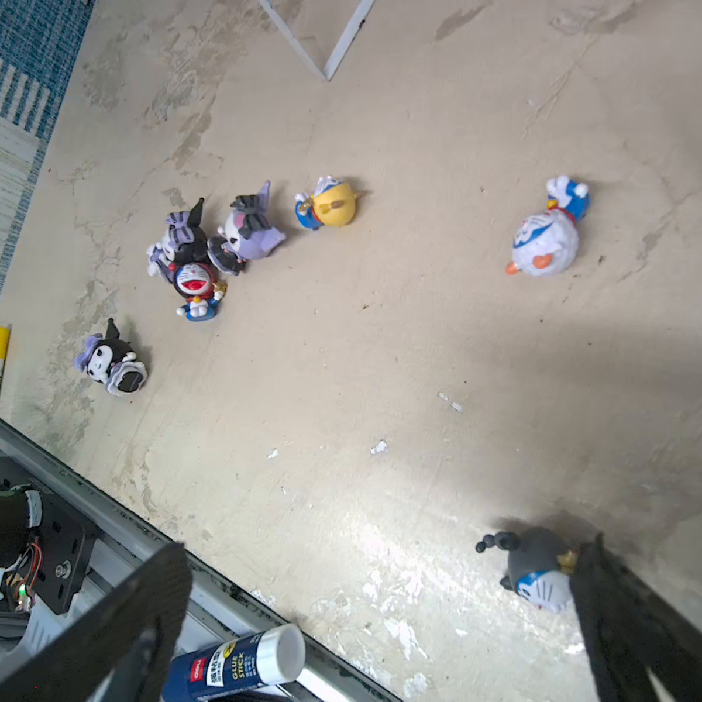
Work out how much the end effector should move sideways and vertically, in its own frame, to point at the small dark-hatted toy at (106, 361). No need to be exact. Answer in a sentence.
To line the gripper up with the small dark-hatted toy at (106, 361) in its own frame, it should move 226 mm left and 71 mm down.
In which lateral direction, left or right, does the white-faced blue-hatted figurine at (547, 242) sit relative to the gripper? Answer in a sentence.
The answer is right.
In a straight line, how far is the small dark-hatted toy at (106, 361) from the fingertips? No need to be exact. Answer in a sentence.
The small dark-hatted toy at (106, 361) is 329 mm away.
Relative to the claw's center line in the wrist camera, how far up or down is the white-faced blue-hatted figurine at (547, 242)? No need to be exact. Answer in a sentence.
Go 46 mm up.
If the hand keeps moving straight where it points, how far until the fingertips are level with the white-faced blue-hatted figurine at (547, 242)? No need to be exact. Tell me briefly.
Estimated 118 mm.
